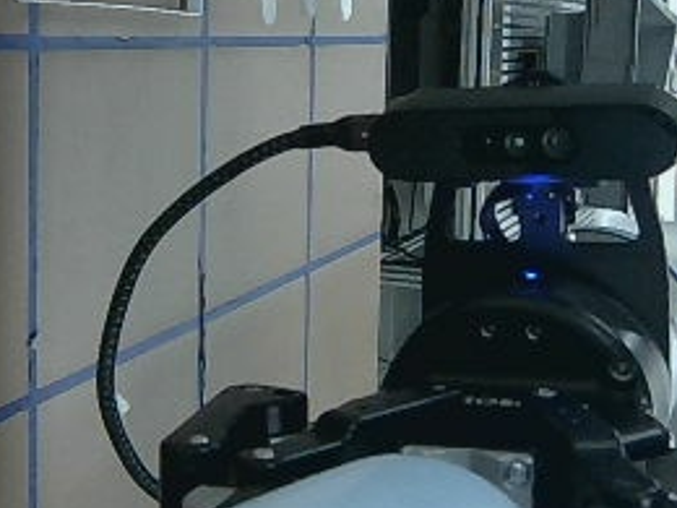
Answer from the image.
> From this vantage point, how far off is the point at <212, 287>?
Around 105.7cm.
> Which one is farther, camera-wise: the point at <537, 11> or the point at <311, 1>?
The point at <537, 11>.
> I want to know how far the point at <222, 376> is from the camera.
Around 109.7cm.
